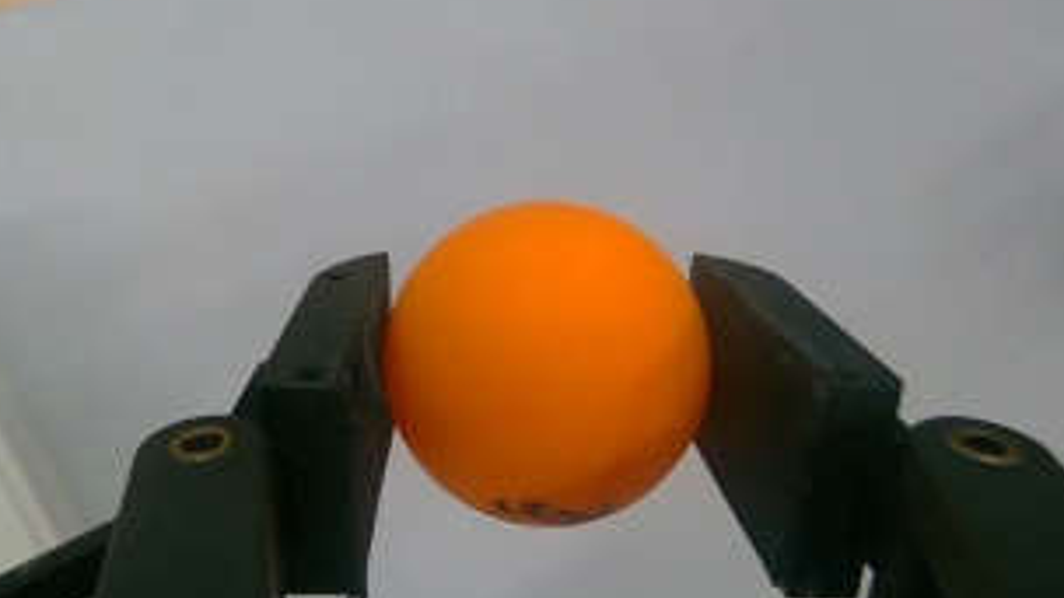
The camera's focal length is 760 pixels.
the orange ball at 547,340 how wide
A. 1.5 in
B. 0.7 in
A
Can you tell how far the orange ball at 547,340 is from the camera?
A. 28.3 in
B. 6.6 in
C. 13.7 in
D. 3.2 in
D
